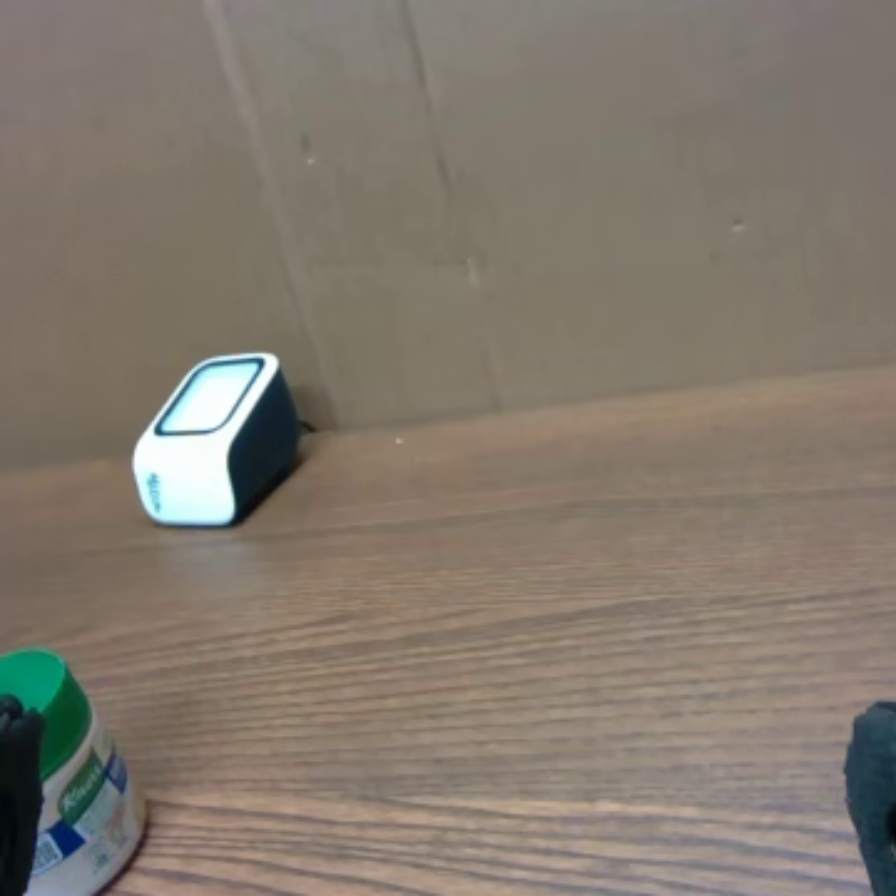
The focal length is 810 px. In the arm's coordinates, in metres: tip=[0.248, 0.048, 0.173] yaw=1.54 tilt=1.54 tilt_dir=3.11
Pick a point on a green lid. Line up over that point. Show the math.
Green lid: at (26, 673)
Where the gripper would land: below the picture
Gap right in the picture ≈ -0.200 m
Gap up in the picture ≈ 0.173 m
Picture right, in the arm's axes = (cos(yaw), sin(yaw)) = (cos(1.54), sin(1.54)) = (0.031, 1.000)
Picture up, in the arm's axes = (-sin(yaw), cos(yaw)) = (-1.000, 0.031)
Move = gap right · picture right + gap up · picture up = -0.200 · (0.031, 1.000) + 0.173 · (-1.000, 0.031) = (-0.179, -0.195) m
Goal = tip + move = (0.248, 0.048) + (-0.179, -0.195) = (0.069, -0.147) m
Length of the move = √((-0.179)² + (-0.195)²) = 0.265 m
Lined up before moving (within 0.02 m)? 0.265 ≥ 0.02, so no
